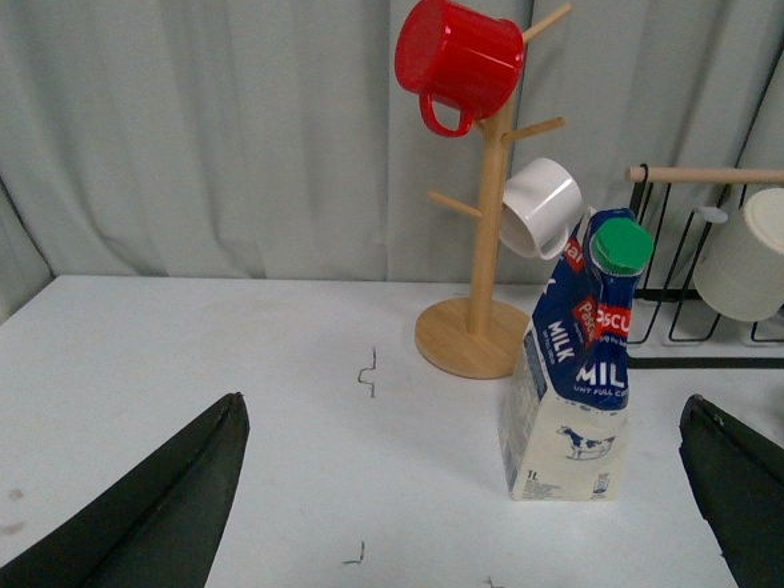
Suppose the image is cut down the middle and the two halves trade places. Would the white mug at pixel (543, 202) then sit in the right-hand half?
(1) no (2) yes
1
If the wooden mug tree at pixel (468, 338) is the target, is a rightward correction in the camera view the wrong move?
(1) yes (2) no
2
Suppose the wooden mug tree at pixel (468, 338) and the green cap at pixel (623, 246) were aligned directly in front of the lens, one behind the other. Which would be hidden, the wooden mug tree at pixel (468, 338) or the green cap at pixel (623, 246)?
(1) the green cap (2) the wooden mug tree
2
Interpolating halfway from the green cap at pixel (623, 246) toward the wooden mug tree at pixel (468, 338), is the new point to the left or right of where you started?
(1) left (2) right
1
Stretching a string straight from the camera to each, which of the wooden mug tree at pixel (468, 338) or the cup at pixel (460, 58) needs more string?
(1) the cup (2) the wooden mug tree
2
If the gripper shifted slightly left, as seen from its camera, would its distance to the green cap at pixel (623, 246) become smaller or larger?
(1) smaller (2) larger
2
